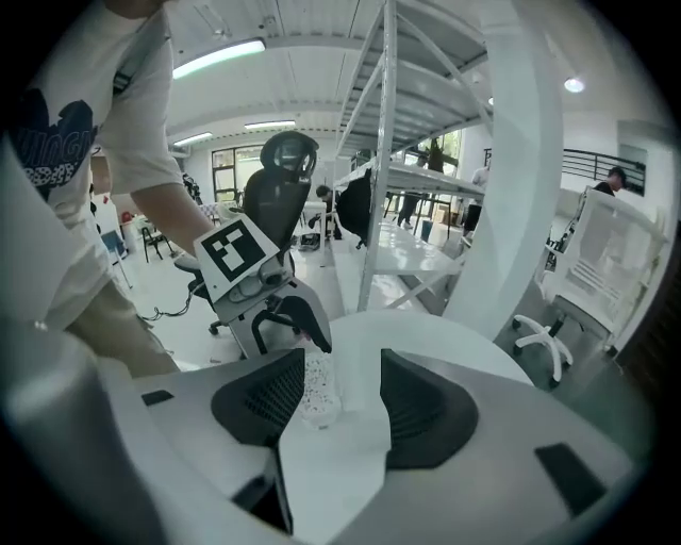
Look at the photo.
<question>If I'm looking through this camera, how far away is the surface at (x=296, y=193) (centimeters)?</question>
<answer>66.9 centimetres</answer>
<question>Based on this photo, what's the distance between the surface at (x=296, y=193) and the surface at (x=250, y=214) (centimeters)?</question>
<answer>25.4 centimetres</answer>
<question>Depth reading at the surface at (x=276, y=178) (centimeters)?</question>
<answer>49.0 centimetres</answer>
